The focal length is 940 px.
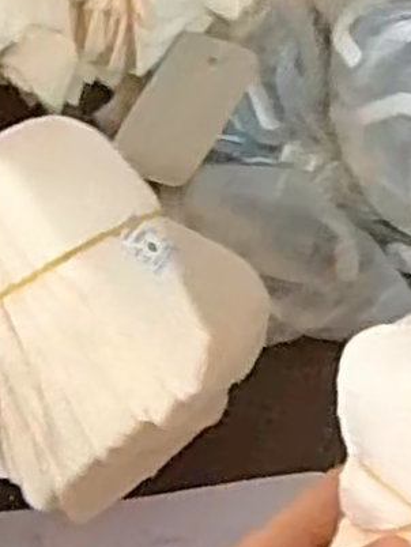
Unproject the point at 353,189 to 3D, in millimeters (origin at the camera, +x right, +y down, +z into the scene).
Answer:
(77, -44, 511)

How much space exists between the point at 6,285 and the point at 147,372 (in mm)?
69

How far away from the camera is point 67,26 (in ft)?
1.756

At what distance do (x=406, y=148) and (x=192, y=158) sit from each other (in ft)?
0.357

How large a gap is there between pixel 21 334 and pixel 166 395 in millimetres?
65

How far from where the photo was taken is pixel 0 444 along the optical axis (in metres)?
0.392

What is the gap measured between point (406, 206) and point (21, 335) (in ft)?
0.713

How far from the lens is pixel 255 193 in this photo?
0.497 metres

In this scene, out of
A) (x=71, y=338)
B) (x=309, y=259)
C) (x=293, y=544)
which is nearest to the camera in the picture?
(x=293, y=544)

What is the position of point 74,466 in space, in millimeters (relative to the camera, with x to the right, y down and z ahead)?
(-54, 80, 385)

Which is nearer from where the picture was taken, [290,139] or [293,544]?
[293,544]

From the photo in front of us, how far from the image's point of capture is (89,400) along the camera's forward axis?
0.380m

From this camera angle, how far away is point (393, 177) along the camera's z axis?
0.497m

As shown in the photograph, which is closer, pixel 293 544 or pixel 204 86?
pixel 293 544

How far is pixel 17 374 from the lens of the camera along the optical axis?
38.4 cm

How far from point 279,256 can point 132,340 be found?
5.58 inches

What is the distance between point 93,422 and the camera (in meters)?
0.381

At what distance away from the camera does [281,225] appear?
0.500m

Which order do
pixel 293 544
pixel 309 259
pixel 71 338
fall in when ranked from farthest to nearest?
pixel 309 259, pixel 71 338, pixel 293 544

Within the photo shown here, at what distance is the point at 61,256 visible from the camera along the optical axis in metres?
0.382

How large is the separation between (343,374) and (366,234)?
8.83 inches

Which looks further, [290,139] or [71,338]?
[290,139]

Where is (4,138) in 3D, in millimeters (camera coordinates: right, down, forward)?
(-85, -57, 391)
